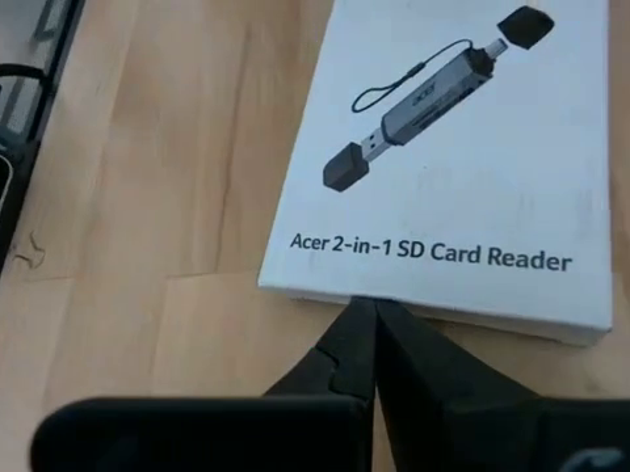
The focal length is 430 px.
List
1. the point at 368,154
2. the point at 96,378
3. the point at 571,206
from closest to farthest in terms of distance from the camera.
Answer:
the point at 571,206 < the point at 368,154 < the point at 96,378

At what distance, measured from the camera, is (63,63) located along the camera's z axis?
0.811ft

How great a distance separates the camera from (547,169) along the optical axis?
0.332 feet

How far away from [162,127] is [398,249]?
134 mm

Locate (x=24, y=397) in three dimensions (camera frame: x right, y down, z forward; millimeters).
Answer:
(-107, 60, 158)

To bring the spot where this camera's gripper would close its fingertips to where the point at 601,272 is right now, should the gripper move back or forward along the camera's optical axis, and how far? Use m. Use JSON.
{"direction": "back", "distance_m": 0.020}

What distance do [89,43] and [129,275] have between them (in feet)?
0.527

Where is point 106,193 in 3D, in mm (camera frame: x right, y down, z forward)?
(-91, -19, 187)

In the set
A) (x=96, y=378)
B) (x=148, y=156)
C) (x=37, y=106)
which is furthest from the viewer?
(x=37, y=106)

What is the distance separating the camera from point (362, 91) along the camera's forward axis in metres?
0.131

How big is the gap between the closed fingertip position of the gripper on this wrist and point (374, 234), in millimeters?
20

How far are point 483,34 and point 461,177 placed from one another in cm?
4.8

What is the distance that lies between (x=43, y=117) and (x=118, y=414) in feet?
0.812

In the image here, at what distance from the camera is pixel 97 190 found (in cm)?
19.0

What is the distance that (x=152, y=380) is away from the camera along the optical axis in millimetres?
141

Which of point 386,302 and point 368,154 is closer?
point 386,302

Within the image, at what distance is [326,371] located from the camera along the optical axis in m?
0.065

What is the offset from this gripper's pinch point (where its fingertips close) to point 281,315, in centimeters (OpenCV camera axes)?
(-2.5, 0.6, 2.5)

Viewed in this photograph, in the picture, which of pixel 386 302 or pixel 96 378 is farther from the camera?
pixel 96 378

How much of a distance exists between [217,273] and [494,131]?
9.9 cm

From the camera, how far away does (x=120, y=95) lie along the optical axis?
0.702ft

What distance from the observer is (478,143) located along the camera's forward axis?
0.362 ft

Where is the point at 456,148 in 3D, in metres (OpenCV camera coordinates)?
(0.038, -0.023, 0.112)

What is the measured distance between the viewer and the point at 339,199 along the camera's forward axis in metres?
0.119

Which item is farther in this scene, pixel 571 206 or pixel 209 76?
pixel 209 76

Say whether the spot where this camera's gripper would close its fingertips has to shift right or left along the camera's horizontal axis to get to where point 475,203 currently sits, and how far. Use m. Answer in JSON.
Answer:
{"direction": "right", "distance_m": 0.026}

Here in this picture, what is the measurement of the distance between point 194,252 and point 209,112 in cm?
6.6
